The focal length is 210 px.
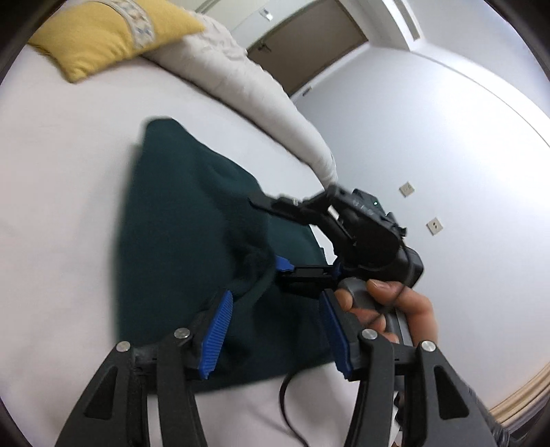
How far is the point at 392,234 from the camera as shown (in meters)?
0.154

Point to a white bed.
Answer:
(69, 193)

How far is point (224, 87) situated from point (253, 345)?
654 millimetres

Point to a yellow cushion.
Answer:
(103, 34)

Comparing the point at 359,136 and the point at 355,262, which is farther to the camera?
the point at 359,136

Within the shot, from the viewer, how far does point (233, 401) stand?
13.4 centimetres

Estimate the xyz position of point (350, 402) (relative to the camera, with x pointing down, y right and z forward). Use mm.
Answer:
(242, 111, 224)

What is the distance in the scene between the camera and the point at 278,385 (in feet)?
0.573

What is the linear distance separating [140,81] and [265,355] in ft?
1.774

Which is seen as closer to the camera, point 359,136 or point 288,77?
point 359,136

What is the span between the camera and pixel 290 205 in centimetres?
18.4

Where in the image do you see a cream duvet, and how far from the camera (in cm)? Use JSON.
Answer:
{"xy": [248, 79], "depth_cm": 52.0}

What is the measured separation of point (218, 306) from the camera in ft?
0.327

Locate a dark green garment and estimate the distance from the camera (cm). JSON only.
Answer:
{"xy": [179, 241], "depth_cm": 17.7}

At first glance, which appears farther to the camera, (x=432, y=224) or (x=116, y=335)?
(x=432, y=224)

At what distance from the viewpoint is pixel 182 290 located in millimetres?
156

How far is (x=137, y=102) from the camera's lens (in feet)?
0.832

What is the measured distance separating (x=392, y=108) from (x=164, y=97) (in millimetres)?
1751

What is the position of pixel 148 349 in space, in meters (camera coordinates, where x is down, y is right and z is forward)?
(0.046, -0.052, 0.066)

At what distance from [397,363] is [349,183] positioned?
157.1cm

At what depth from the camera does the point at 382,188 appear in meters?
1.288
